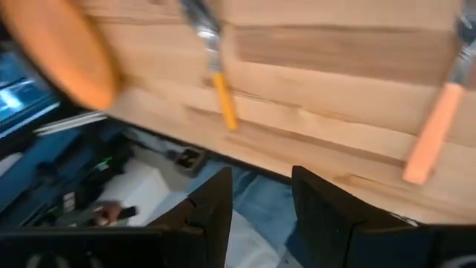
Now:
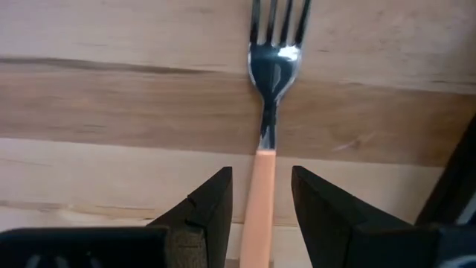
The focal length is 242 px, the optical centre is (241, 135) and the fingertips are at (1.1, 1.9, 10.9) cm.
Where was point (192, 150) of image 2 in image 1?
[393, 81]
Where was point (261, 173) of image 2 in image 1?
[444, 101]
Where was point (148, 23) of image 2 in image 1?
out of view
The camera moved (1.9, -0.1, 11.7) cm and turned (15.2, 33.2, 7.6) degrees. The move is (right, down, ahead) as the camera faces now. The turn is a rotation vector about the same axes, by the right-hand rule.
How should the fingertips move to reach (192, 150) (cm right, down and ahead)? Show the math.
In image 1: (393, 81)
Lens distortion: small
Without the rotation = (393, 81) rotated by (-15.2, -33.2, -7.6) degrees = (232, 143)
Shift in x = 232 − 192 = 40 px
Pixels from centre = 232 − 241 = -9 px
Depth = (focal length × move right − pixels from centre × move ahead) / shift = (242 × 1.9 − (-9) × 11.7) / 40 = (459.8 − (-105.3)) / 40 = 565.1 / 40 = 14.1 cm
Right of the camera = (x − centre x) × depth / focal length = (192 − 241) × 14.1 / 242 = -2.9 cm
Down from the camera = (y − centre y) × depth / focal length = (150 − 135) × 14.1 / 242 = 0.9 cm
Offset = (right, down, depth) − fingertips = (-2.9, 0.9, 14.1) − (1.1, 1.9, 10.9) = (-4.0, -1.0, 3.2) cm
If I closed now, would that point be between the fingertips? no
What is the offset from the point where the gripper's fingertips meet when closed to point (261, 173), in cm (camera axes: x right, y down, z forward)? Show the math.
In image 1: (444, 101)
Lens distortion: small
Without the rotation = (444, 101) rotated by (-15.2, -33.2, -7.6) degrees = (268, 155)
Shift in y = 155 − 173 = -18 px
Pixels from centre = 155 − 135 = 20 px
Depth = (focal length × move down − pixels from centre × move ahead) / shift = (242 × (-0.1) − 20 × 11.7) / (-18) = (-24.2 − 234) / (-18) = -258.2 / (-18) = 14.3 cm
Right of the camera = (x − centre x) × depth / focal length = (261 − 241) × 14.3 / 242 = 1.2 cm
Down from the camera = (y − centre y) × depth / focal length = (173 − 135) × 14.3 / 242 = 2.2 cm
Offset = (right, down, depth) − fingertips = (1.2, 2.2, 14.3) − (1.1, 1.9, 10.9) = (0.1, 0.3, 3.4) cm
If I closed now, would that point be between the fingertips? no
